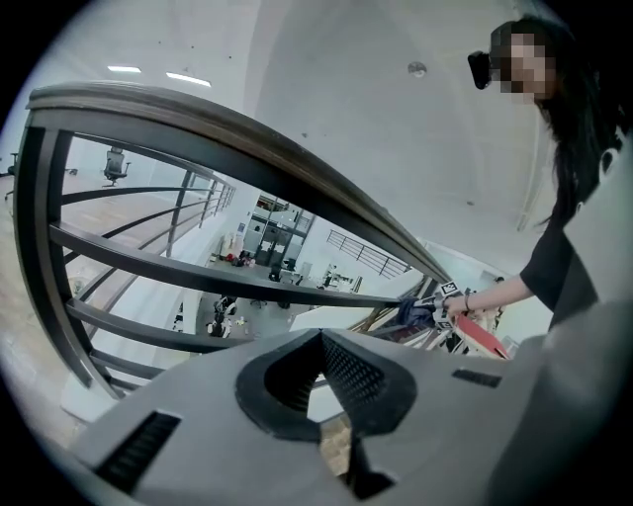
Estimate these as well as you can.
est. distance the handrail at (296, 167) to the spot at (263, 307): 602.9 cm.
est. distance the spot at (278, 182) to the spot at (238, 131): 8.8 cm.
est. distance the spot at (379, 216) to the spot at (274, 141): 25.1 cm.
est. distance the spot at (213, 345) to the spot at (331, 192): 42.6 cm.
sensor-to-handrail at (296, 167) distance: 19.8 cm.
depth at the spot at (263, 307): 538.2 cm.
